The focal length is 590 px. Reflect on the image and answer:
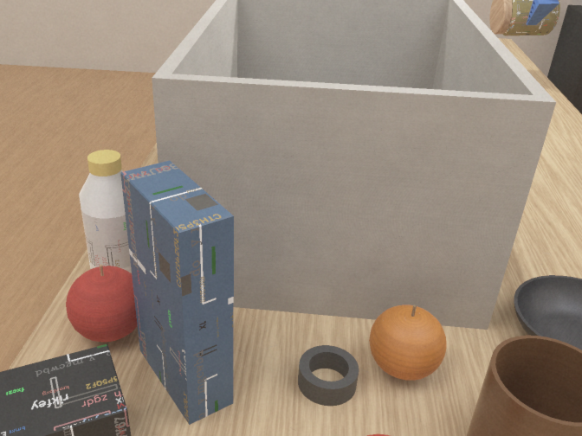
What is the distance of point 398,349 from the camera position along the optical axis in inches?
18.28

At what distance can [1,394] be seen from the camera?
1.200 ft

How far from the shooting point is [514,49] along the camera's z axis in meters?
1.394

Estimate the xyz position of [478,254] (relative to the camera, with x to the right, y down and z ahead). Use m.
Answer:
(0.160, 0.031, 0.512)

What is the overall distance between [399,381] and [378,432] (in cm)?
5.7

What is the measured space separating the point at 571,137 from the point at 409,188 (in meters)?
0.595

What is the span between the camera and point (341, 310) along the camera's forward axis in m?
0.554

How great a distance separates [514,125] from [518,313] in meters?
0.176

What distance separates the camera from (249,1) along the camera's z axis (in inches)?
30.98

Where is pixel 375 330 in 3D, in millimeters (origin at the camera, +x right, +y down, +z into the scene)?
(68, 91, 484)

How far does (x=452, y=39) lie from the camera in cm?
73.5

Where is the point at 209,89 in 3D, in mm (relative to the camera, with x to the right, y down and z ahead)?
(-63, -98, 449)

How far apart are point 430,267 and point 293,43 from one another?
423 millimetres

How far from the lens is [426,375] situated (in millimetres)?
475

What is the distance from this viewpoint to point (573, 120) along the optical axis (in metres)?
1.022

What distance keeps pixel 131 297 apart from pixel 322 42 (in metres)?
0.477

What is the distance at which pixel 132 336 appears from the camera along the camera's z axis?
51.9cm
